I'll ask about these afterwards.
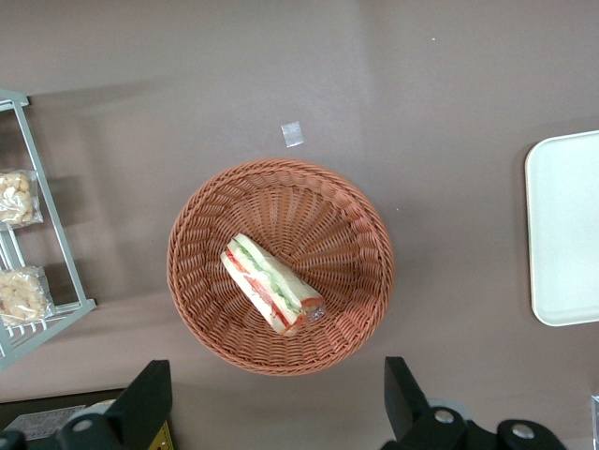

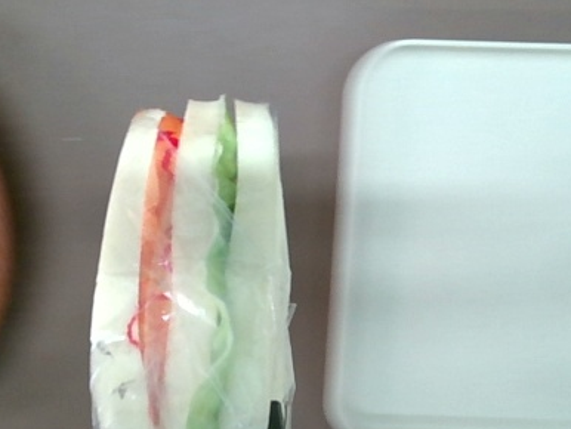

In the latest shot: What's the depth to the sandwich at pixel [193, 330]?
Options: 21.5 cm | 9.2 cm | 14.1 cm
14.1 cm
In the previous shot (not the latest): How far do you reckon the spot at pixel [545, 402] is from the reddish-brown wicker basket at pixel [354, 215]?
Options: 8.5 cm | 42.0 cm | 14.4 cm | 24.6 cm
42.0 cm
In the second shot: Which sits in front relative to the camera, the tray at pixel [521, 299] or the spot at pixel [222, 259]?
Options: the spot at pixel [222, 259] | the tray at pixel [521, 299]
the spot at pixel [222, 259]
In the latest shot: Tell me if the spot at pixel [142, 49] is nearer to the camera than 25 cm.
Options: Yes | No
No
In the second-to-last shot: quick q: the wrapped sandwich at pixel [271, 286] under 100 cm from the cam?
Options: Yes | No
Yes
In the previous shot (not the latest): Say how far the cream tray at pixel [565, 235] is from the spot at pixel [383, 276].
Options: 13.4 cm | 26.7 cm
26.7 cm
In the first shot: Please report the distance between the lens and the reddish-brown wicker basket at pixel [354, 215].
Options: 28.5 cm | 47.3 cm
47.3 cm
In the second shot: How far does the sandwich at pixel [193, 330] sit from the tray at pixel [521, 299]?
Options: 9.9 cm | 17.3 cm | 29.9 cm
29.9 cm
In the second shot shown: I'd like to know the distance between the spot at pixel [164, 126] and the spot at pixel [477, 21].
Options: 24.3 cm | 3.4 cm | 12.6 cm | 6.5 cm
24.3 cm
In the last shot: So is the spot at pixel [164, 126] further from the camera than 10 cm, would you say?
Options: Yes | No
Yes
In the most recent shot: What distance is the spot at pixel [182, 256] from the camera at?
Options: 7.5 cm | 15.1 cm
15.1 cm
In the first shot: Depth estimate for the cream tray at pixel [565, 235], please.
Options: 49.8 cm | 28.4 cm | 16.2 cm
49.8 cm
